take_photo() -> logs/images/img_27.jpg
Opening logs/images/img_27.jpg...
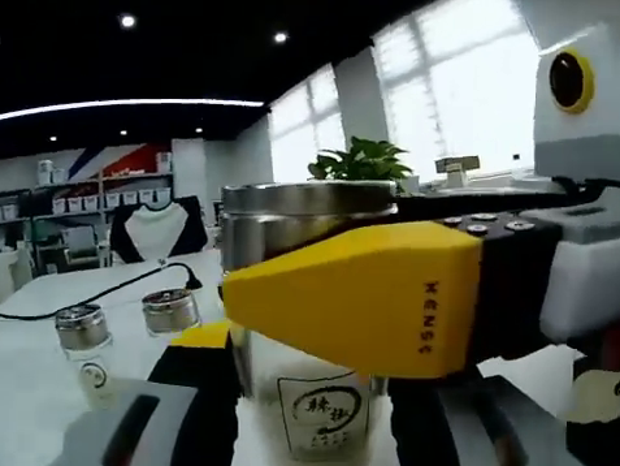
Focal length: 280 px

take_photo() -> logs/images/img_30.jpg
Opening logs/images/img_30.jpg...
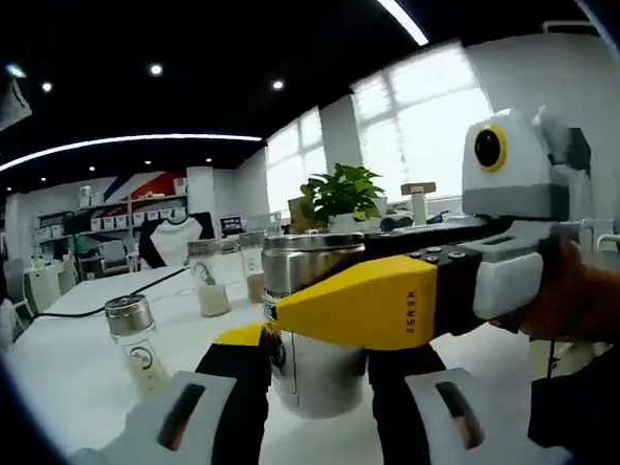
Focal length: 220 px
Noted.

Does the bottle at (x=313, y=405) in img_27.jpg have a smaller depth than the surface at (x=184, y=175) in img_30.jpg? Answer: Yes.
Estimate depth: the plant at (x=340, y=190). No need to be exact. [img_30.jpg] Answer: ~3 feet.
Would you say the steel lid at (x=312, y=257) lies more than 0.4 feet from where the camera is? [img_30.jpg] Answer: No.
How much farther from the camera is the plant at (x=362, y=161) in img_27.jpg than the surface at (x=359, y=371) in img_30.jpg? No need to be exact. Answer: 3 feet.
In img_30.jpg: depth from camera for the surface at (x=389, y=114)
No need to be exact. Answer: ~8 feet.
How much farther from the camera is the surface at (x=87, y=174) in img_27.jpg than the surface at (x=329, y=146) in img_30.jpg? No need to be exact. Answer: 2 feet.
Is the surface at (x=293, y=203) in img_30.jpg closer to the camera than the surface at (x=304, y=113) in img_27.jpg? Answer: Yes.
